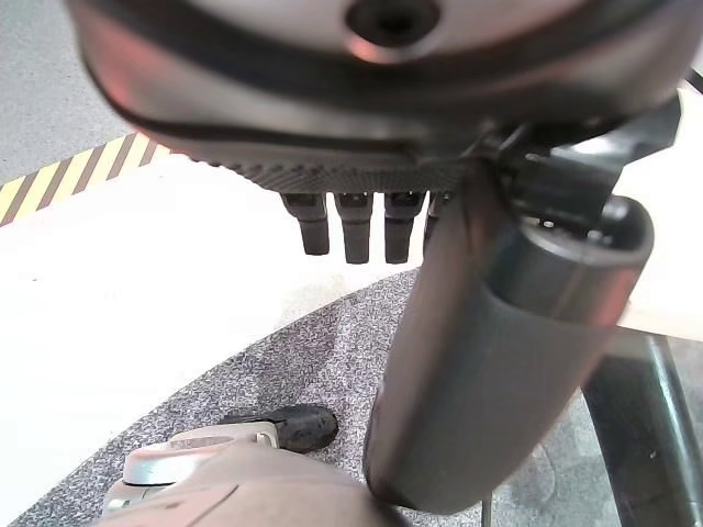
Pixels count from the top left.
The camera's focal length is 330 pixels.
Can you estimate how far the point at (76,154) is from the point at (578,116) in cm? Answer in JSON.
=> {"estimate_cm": 86.4}
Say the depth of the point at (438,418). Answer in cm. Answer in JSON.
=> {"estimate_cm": 8.2}
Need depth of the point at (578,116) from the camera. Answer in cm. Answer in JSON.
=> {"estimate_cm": 5.6}
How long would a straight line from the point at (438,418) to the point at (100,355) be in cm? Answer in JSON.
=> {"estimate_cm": 65.4}
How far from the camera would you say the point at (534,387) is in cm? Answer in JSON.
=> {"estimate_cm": 7.0}
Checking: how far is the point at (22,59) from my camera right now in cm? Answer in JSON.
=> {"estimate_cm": 67.3}
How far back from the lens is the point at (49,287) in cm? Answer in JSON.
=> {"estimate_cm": 56.0}
